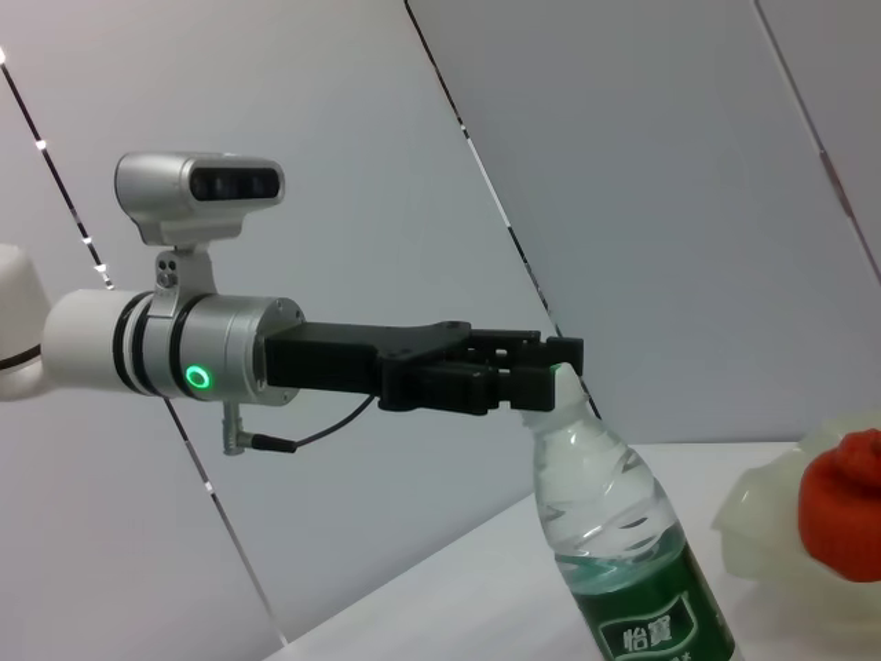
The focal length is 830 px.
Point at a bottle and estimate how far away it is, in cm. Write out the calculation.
Pixel: (613, 530)
Edge pixels: (555, 557), (670, 503)
Span in pixels = √((670 − 555)² + (557 − 503)²) = 127 px
True span ≈ 5.9 cm
Depth = focal length × true span / span in pixels = 830 × 5.9 / 127 = 38.6 cm
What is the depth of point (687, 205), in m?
0.691
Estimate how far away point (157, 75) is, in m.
0.804
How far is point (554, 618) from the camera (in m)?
0.580
